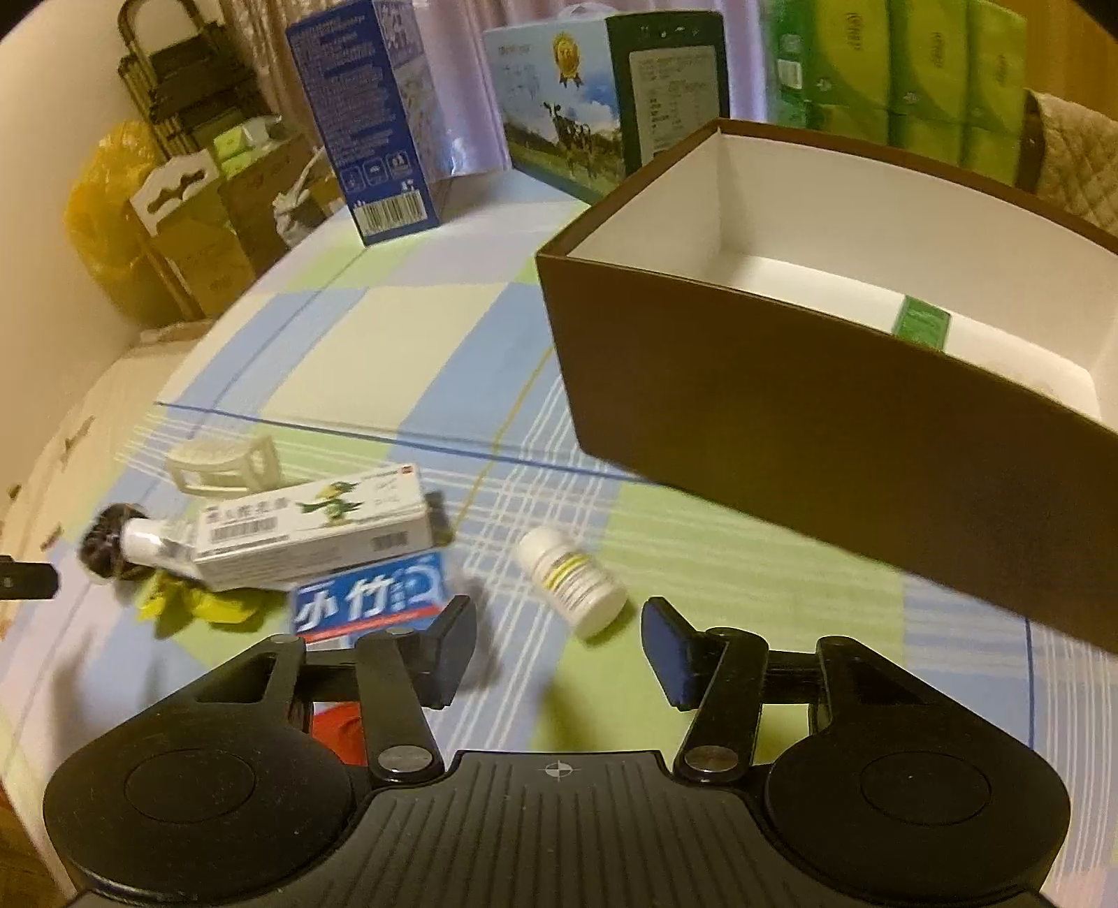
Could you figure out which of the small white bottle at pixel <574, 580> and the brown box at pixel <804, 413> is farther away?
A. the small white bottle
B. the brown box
A. the small white bottle
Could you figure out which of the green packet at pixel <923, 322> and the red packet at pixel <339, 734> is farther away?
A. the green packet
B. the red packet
A. the green packet
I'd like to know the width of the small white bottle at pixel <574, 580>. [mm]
27 millimetres
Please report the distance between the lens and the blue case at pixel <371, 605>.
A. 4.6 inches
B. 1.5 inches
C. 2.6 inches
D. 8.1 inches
D. 8.1 inches
